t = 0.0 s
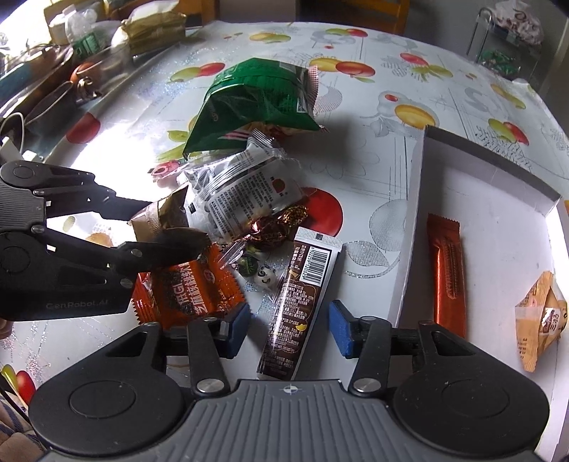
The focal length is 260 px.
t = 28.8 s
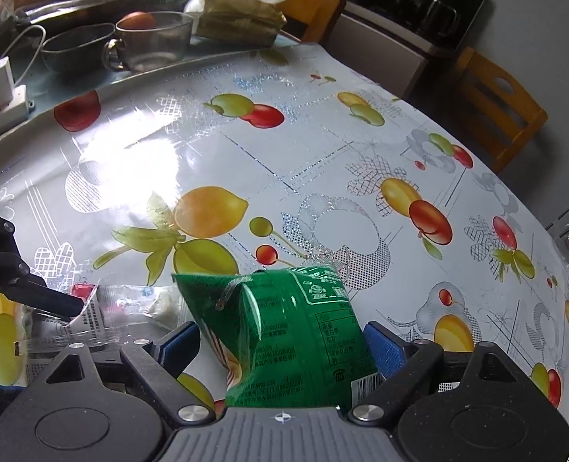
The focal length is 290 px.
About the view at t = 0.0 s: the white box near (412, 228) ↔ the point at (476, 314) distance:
9 centimetres.
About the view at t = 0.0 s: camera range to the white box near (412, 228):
16 centimetres.
